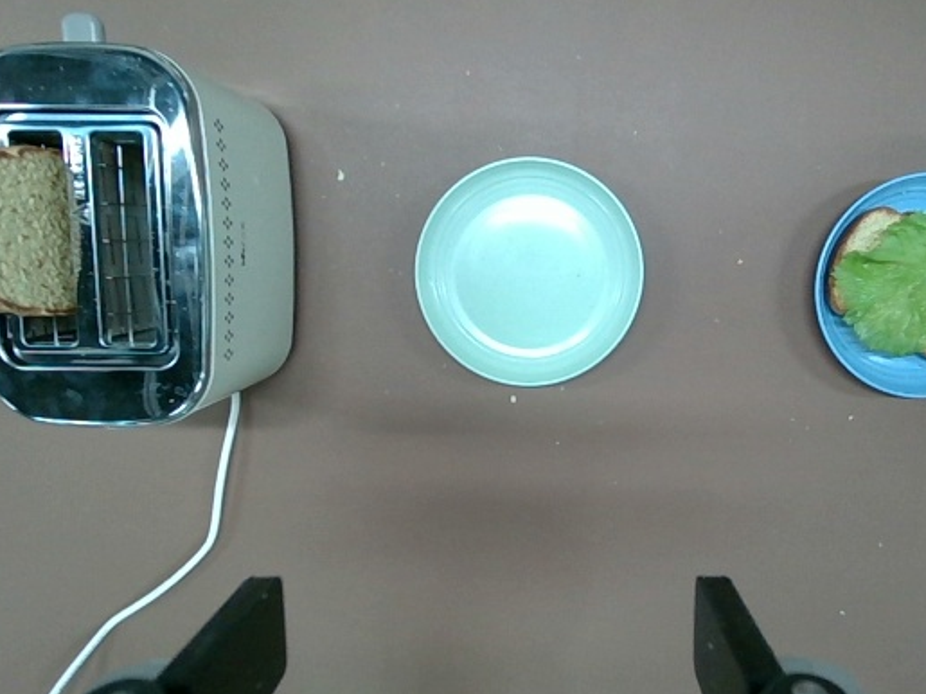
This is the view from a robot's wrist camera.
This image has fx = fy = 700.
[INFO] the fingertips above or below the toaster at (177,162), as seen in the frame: below
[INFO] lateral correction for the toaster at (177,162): left
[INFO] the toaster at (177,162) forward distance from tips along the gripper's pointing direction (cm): 29.3
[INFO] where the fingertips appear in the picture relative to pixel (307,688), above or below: above
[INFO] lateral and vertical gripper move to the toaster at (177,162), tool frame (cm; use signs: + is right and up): [-22.1, 14.3]
